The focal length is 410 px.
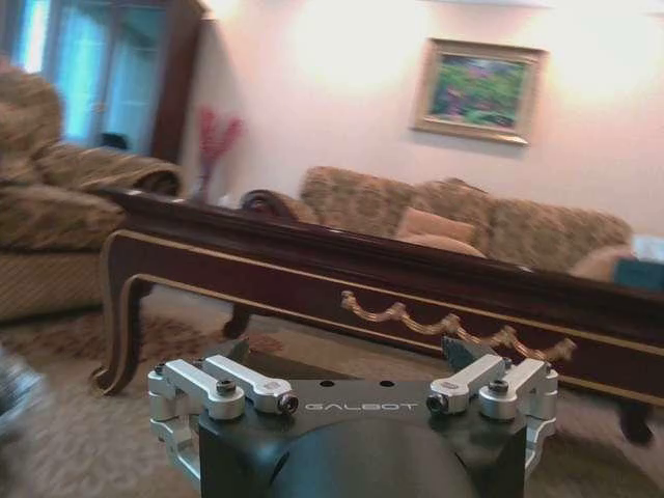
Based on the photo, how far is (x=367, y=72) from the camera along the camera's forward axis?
3.013 metres

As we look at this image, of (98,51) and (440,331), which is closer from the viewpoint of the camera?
(440,331)

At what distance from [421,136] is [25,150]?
7.687 feet

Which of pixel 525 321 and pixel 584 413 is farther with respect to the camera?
pixel 584 413

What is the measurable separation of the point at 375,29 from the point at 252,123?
45.67 inches

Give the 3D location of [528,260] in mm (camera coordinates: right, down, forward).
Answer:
(1199, 57, 2399)

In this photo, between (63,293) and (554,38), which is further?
(554,38)

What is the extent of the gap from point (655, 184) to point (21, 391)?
332.6cm

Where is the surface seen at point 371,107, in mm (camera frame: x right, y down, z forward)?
(335, -1067, 3002)

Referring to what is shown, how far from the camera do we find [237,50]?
10.620ft

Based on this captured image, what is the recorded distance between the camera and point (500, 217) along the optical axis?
2.541 m

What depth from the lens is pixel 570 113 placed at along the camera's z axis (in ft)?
8.908

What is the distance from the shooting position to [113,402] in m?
0.975

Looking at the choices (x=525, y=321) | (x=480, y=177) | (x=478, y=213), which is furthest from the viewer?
(x=480, y=177)

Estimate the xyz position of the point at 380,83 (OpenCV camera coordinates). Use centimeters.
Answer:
(39.6, -124.1, 299.1)

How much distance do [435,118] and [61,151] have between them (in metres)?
2.308

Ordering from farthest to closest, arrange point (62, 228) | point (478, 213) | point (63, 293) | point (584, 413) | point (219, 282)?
point (478, 213) > point (584, 413) > point (63, 293) > point (62, 228) > point (219, 282)

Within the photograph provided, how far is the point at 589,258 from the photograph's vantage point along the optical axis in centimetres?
218.3

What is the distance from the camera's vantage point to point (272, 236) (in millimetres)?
884

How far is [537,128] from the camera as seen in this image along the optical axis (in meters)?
2.758

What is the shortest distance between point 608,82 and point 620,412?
2259mm

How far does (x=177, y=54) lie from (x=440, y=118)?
201.3 centimetres

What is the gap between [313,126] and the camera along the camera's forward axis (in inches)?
121.73
